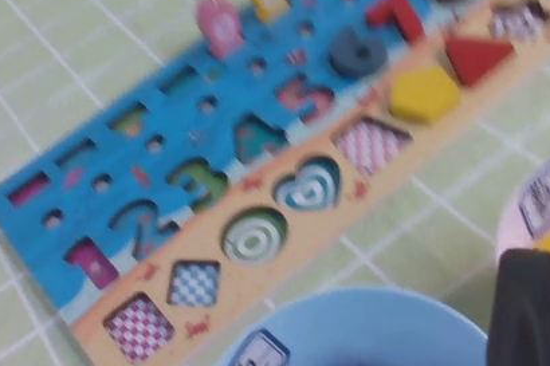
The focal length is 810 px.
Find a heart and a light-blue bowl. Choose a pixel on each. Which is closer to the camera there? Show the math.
Heart: at (311, 189), depth ~ 41.3 cm
Light-blue bowl: at (407, 341), depth ~ 31.2 cm
Compare the depths: 31.2 < 41.3
Closer: light-blue bowl
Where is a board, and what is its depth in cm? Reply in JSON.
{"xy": [197, 191], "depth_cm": 43.1}
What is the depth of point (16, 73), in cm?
56.2
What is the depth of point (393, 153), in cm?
41.4
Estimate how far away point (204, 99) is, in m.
0.486
